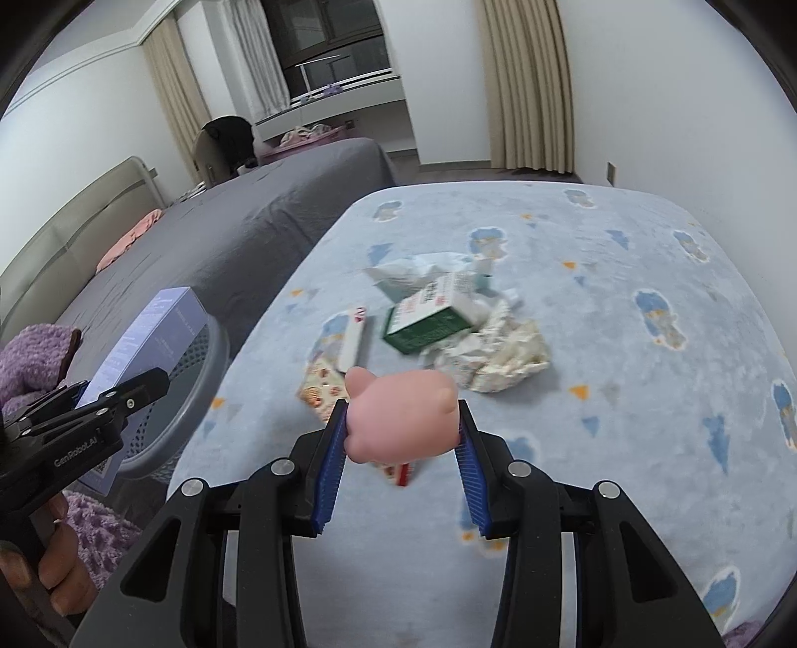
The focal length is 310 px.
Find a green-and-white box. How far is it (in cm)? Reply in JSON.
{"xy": [444, 309], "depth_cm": 21.7}
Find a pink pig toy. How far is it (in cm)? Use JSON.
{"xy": [399, 417], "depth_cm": 9.1}
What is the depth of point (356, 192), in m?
0.994
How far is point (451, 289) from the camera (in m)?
0.222
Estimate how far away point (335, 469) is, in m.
0.086
